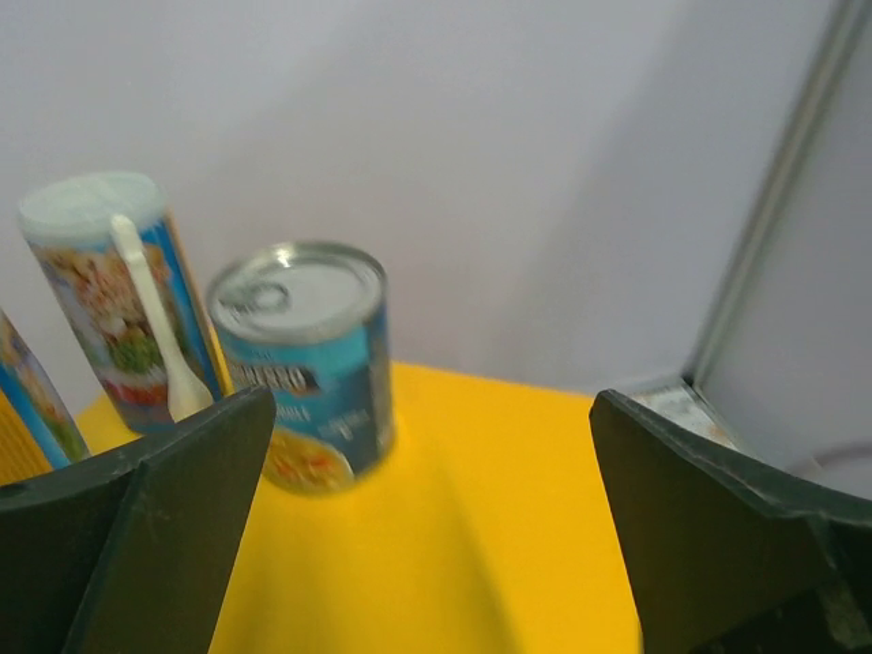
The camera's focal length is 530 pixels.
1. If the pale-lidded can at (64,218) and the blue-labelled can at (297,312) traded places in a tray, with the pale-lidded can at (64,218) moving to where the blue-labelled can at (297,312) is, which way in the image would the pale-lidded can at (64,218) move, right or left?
Right
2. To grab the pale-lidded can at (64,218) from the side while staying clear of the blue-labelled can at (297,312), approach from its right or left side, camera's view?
Left
